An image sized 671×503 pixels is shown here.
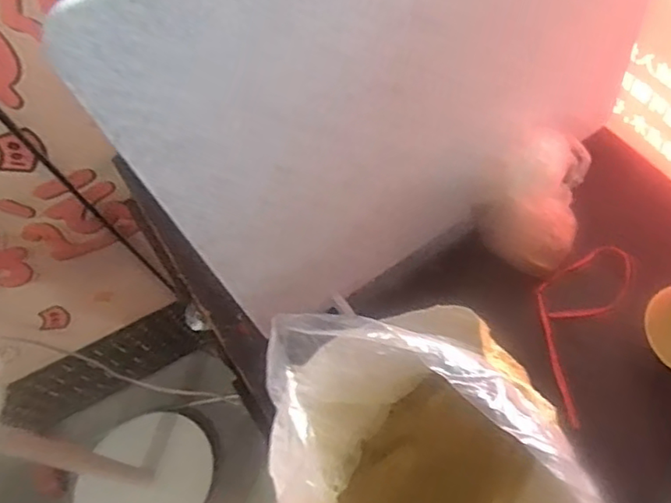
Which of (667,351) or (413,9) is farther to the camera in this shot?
(667,351)

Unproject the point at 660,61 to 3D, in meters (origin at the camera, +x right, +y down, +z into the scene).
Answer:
(0.557, -0.328, 0.892)

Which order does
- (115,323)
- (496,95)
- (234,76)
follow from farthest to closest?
1. (115,323)
2. (496,95)
3. (234,76)

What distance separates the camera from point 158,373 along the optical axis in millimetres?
1759

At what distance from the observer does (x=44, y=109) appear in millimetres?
939

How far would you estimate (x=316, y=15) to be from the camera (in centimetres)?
43.5

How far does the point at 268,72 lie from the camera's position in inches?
17.81

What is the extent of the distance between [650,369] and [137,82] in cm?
66.1

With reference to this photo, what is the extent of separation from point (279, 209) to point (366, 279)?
0.234 m

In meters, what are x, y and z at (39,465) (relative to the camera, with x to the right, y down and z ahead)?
(-0.702, 0.521, 1.687)

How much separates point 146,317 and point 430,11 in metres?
1.193

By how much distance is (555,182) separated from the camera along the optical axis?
0.669m

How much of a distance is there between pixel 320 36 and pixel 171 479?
1.443 meters

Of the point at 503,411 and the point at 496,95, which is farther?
the point at 496,95

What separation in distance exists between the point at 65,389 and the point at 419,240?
3.729 ft

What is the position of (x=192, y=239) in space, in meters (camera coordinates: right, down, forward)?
(-0.117, -0.013, 0.548)

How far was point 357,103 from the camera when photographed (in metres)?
0.540

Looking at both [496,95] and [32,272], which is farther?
[32,272]

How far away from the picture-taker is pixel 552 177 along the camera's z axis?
0.659 metres

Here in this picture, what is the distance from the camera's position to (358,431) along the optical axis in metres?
0.470

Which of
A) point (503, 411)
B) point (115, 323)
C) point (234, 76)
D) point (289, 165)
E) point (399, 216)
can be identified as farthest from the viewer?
point (115, 323)

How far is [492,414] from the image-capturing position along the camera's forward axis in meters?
0.336
